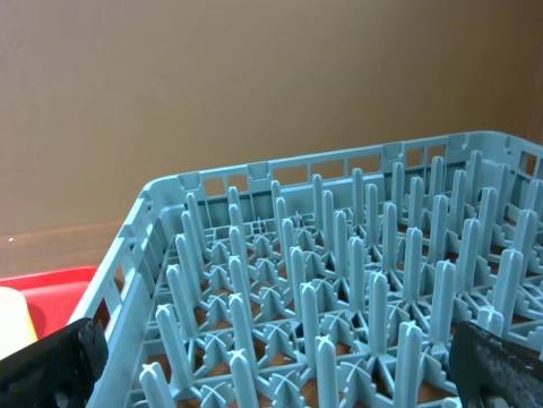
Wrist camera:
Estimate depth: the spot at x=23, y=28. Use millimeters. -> About 499 mm
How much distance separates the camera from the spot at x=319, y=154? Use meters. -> About 0.489 m
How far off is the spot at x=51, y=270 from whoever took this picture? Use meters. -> About 0.509 m
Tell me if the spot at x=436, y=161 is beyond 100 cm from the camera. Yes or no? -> No
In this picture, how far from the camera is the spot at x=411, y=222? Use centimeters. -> About 46.4 cm
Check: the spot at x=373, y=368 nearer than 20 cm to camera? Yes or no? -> No
